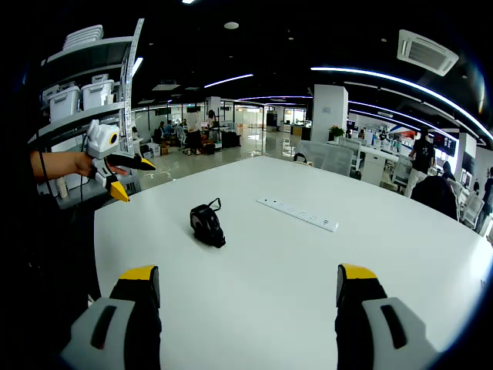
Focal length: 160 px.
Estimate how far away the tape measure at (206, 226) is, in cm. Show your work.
Actual span: about 9.9 cm
Edges: (204, 204), (209, 244)
Span in the image = sqrt((209 - 204)^2 + (244 - 204)^2) = 40 px
Distance from the camera = focal length * actual span / span in the image = 160 * 9.9 / 40 = 39.6 cm
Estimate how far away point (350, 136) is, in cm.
425.1
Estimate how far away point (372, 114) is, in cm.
437.6
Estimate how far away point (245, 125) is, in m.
5.386
